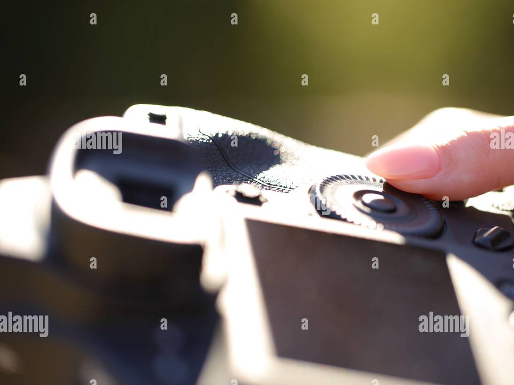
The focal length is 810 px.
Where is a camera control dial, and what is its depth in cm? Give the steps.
Position in the image: (376, 205)
Endpoints: (312, 189), (443, 222)
Span in pixels = sqrt((443 - 312)^2 + (222 - 189)^2) = 135 px
Actual span ≈ 3.4 cm
Distance = focal length * actual span / span in pixels = 810 * 3.4 / 135 = 20.4 cm
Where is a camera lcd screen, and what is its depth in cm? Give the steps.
Position in the image: (362, 304)
Endpoints: (254, 257), (472, 354)
Span in pixels = sqrt((472 - 254)^2 + (354 - 257)^2) = 239 px
Actual span ≈ 5.0 cm
Distance = focal length * actual span / span in pixels = 810 * 5.0 / 239 = 16.9 cm
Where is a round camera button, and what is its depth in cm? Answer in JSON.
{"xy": [378, 203], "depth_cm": 20.3}
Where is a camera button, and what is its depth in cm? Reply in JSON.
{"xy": [494, 239], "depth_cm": 19.8}
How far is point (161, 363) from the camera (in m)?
0.16
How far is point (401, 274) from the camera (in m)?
0.18
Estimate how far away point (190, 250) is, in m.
0.17
